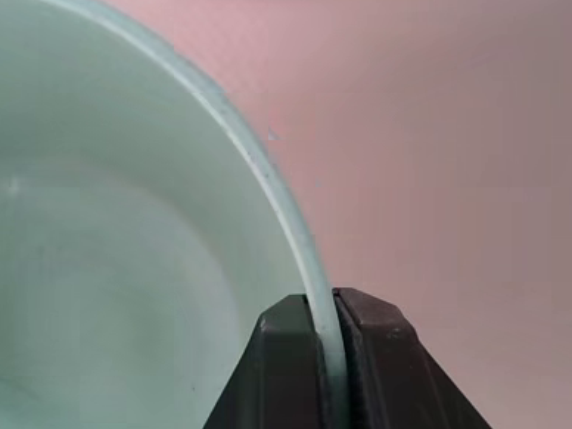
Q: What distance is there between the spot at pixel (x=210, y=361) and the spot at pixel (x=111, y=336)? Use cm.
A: 2.3 centimetres
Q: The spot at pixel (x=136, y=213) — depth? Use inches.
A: 4.7 inches
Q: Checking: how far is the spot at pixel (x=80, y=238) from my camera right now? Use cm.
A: 12.4 centimetres
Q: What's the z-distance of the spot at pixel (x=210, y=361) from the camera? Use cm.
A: 12.1 centimetres
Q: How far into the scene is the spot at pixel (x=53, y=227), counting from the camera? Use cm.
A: 12.4 centimetres
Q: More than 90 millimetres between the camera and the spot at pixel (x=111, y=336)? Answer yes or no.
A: yes
